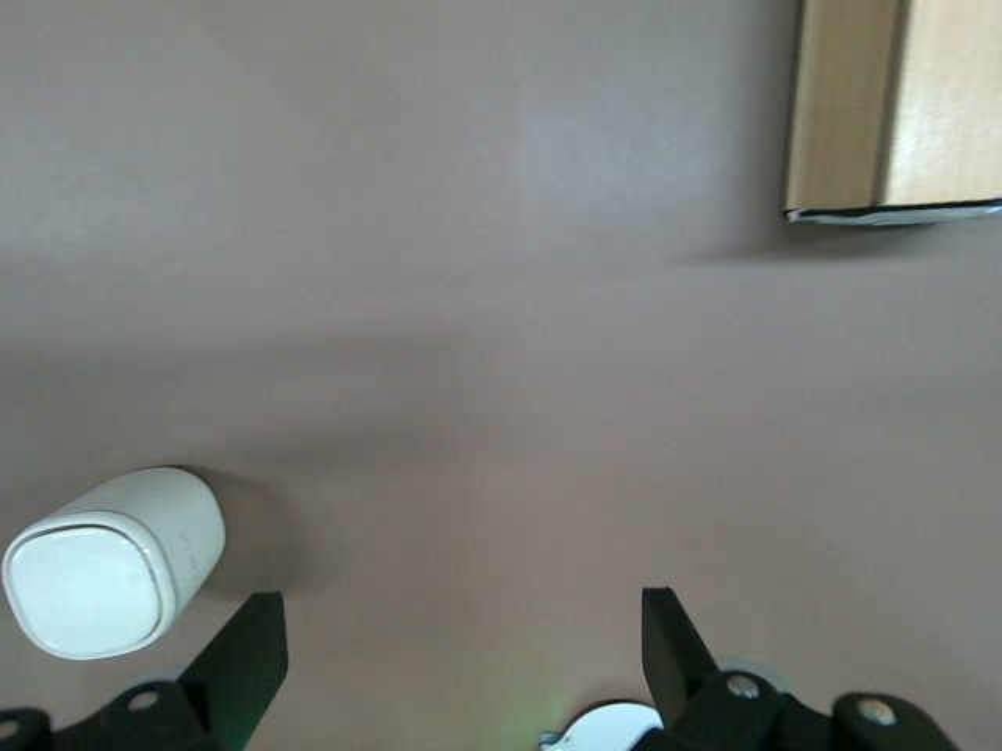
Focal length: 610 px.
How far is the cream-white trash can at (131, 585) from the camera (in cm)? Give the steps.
Real span ≈ 13.5 cm
Opposite edges: (81, 498), (160, 635)
Apparent span = √((160 - 81)² + (635 - 498)²) = 158 px
Depth = focal length · real span / apparent span = 610 · 13.5 / 158 = 52.1 cm
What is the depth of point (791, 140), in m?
0.55
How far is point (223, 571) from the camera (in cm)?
64.2
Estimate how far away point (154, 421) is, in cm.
60.2
